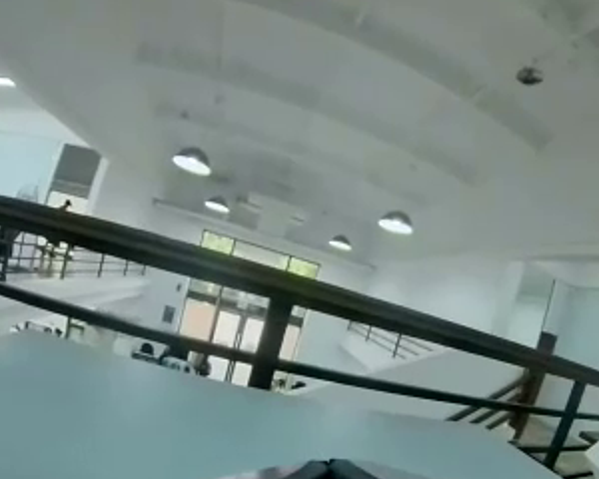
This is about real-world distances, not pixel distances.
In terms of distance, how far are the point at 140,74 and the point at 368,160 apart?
4.015 meters

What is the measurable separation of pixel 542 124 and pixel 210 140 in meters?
5.391

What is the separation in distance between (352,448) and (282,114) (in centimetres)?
500.8

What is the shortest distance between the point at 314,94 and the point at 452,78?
1.897 metres

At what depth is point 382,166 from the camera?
17.444ft

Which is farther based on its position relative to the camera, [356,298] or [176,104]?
[176,104]

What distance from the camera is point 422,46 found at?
2.923 metres

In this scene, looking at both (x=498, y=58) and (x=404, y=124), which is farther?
(x=404, y=124)

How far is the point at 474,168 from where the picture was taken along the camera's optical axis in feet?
14.532

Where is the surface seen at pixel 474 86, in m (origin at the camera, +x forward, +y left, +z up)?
(3.091, -1.933, 1.852)

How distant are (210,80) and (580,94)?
4707mm

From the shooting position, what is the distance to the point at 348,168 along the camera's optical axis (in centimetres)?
567.6

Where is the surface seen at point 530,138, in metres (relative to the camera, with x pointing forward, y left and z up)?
(3.327, -2.932, 1.464)

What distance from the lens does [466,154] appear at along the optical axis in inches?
166.11

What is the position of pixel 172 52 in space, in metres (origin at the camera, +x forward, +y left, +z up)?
(4.001, 1.790, 2.678)

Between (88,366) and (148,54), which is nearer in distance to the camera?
(88,366)

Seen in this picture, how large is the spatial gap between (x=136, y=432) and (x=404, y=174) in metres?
5.547

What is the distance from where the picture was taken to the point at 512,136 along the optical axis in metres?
3.478

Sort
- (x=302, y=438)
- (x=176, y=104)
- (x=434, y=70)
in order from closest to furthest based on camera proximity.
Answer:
(x=302, y=438) < (x=434, y=70) < (x=176, y=104)

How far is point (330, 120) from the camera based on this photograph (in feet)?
15.103

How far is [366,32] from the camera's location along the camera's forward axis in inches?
119.93

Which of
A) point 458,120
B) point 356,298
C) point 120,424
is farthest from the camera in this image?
point 458,120

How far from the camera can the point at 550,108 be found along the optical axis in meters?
2.754
